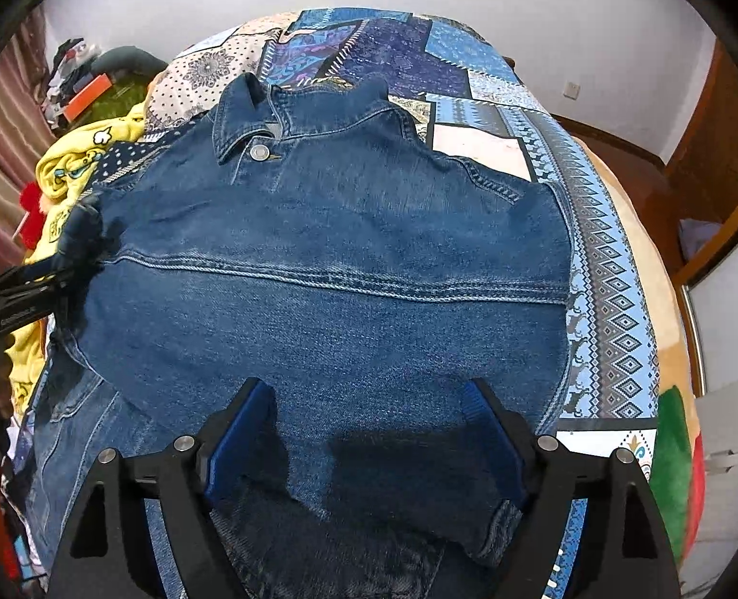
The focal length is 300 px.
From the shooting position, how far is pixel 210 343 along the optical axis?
14.6cm

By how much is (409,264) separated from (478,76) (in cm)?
47.7

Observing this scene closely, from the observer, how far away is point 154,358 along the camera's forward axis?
140mm

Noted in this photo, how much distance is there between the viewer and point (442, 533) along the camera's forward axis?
0.090 meters

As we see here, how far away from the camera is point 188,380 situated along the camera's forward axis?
0.134 m

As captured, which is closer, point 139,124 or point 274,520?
point 274,520

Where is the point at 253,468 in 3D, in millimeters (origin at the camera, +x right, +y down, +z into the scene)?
(-50, 74, 107)

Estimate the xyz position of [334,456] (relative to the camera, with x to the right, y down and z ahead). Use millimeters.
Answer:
(-15, 66, 113)

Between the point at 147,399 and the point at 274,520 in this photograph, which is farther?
the point at 147,399

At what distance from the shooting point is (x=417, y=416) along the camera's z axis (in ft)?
0.390

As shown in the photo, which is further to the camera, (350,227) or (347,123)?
(347,123)

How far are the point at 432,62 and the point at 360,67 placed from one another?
14.3cm

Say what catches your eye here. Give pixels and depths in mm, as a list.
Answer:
- blue denim jacket [334,259]: 162 mm
- patchwork bedspread [608,297]: 152 mm

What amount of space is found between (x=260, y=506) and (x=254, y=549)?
0.068 ft

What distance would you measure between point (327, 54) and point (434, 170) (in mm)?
334

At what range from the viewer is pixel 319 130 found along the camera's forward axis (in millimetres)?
221

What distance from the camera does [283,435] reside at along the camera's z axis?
118 millimetres

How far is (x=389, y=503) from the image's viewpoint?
9.9cm
